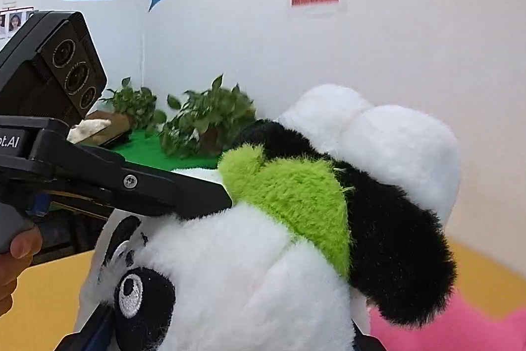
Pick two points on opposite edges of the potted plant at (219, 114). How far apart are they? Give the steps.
Physical span ≈ 42.4 cm
Edges: (160, 137), (252, 102)
Span in pixels = √((252 - 160)² + (137 - 102)²) = 98 px
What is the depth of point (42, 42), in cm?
11.2
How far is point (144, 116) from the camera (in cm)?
190.2
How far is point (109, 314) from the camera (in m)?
0.110
